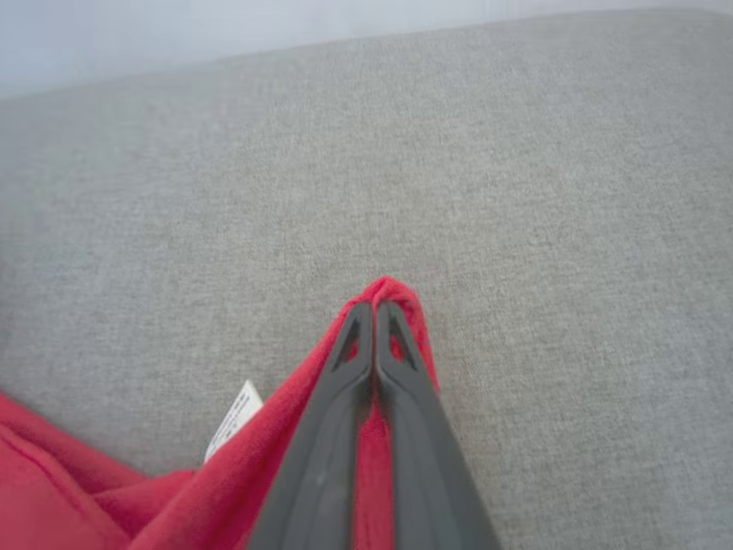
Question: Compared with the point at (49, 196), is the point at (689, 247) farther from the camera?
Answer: Nope

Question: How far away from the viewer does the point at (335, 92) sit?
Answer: 24.0 centimeters

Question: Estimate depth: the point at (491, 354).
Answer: 14.4 centimeters

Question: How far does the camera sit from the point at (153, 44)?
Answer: 42.0 centimeters

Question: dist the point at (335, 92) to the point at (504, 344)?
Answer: 18.4 centimeters

